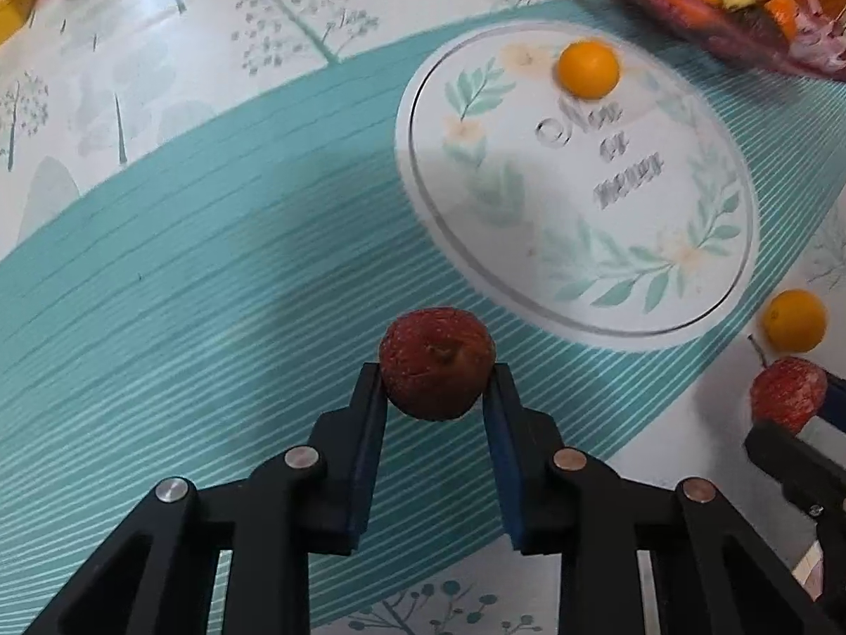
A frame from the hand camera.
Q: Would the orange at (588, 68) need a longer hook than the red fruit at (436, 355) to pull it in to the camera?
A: yes
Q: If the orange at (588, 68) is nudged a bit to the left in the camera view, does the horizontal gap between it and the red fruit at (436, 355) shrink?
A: yes
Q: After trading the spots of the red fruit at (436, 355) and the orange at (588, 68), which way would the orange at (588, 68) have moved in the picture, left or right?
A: left
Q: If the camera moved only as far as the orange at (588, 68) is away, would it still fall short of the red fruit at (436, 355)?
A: no
